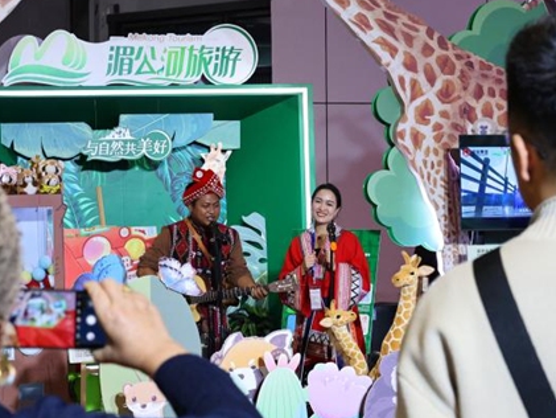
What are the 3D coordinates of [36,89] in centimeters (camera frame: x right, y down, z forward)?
(-142, -70, 605)

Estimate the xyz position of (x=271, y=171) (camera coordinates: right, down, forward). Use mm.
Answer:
(-44, -246, 6768)

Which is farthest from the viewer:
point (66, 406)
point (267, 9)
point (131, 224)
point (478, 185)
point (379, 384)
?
point (267, 9)

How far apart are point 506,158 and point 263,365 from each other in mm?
1998

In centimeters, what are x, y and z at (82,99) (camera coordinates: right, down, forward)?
(-122, -68, 645)

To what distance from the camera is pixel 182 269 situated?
5549 mm

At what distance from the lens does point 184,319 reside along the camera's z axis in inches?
132

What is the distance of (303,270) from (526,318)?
173 inches

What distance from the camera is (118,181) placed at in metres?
7.31

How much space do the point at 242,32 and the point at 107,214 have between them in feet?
6.30

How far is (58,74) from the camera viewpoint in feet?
19.6

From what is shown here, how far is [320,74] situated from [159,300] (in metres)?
5.39

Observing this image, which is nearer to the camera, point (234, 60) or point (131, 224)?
point (234, 60)

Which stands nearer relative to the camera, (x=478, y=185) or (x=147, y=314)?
(x=147, y=314)

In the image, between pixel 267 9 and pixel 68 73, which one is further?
pixel 267 9

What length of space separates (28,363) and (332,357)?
4.92 ft

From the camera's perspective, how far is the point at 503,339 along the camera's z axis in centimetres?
121

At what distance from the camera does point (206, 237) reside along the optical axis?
232 inches

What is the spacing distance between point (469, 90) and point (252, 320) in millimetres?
2117

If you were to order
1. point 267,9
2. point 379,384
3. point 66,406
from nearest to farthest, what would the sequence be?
point 66,406, point 379,384, point 267,9

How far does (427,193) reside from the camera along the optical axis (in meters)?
5.71

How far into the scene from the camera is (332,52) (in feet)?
28.4

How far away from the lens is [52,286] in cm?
483
